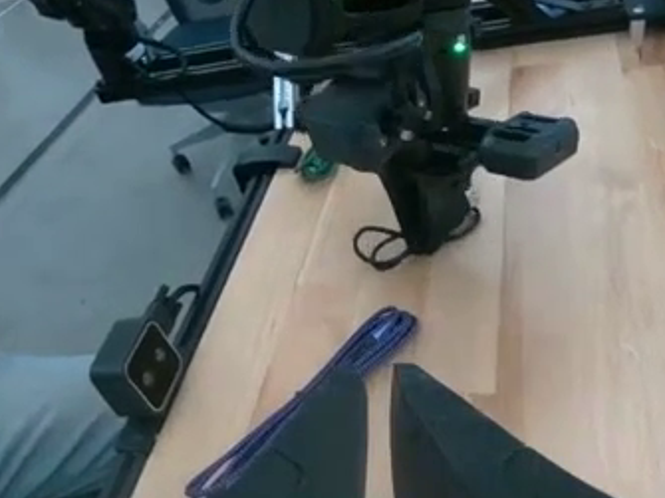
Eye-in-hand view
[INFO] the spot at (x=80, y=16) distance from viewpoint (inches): 28.1
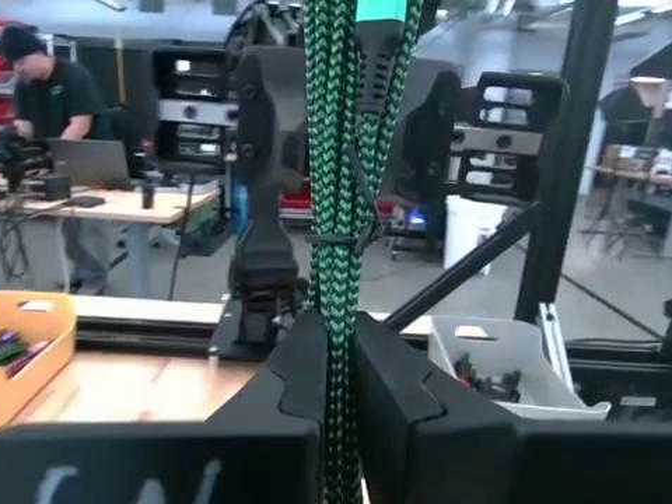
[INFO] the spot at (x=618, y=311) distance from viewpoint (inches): 121.1
